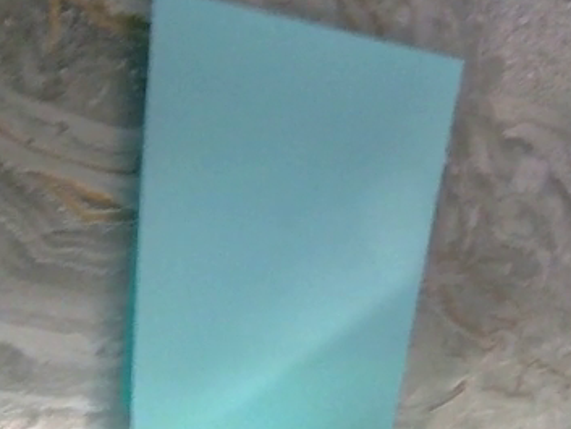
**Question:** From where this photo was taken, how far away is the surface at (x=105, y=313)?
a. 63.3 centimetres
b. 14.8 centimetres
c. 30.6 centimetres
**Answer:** b

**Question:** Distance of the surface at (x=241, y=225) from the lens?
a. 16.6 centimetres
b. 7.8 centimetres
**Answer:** a

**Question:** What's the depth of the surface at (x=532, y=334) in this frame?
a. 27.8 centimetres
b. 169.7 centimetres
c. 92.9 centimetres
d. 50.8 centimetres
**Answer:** a

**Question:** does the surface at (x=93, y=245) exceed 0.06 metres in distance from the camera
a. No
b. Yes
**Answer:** b

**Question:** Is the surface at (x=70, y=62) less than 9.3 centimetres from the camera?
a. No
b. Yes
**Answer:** a

